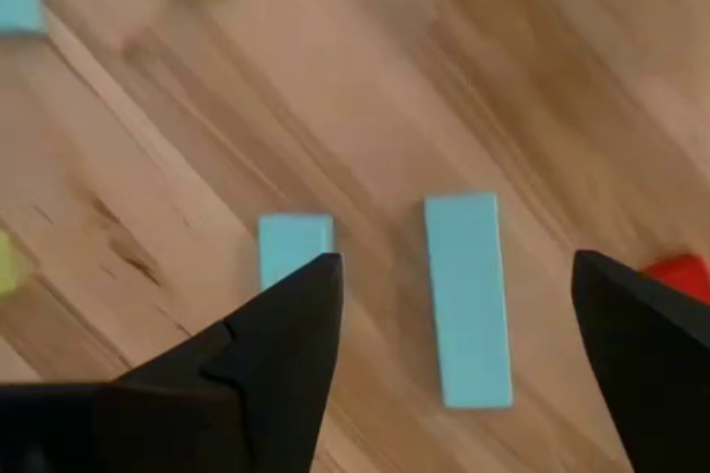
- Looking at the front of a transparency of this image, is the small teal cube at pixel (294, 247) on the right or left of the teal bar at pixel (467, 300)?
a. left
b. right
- a
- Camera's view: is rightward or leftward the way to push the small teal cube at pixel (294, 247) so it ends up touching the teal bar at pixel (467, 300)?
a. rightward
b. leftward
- a
